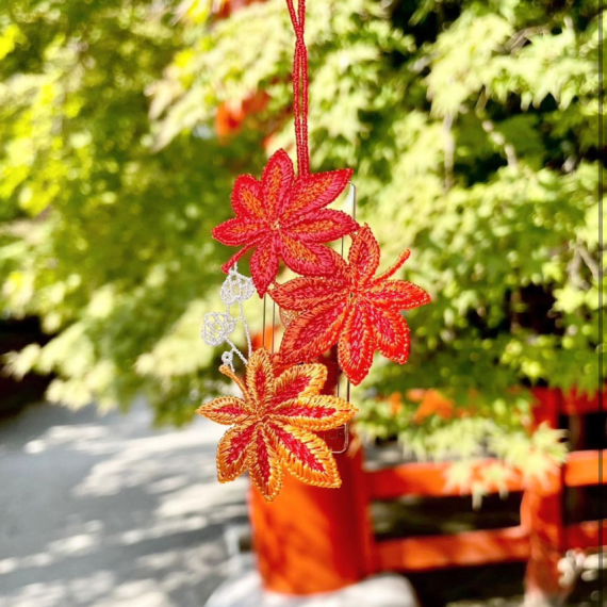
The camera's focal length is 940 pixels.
what depth is the red painted post located at [314, 532] at Answer: 7.2 feet.
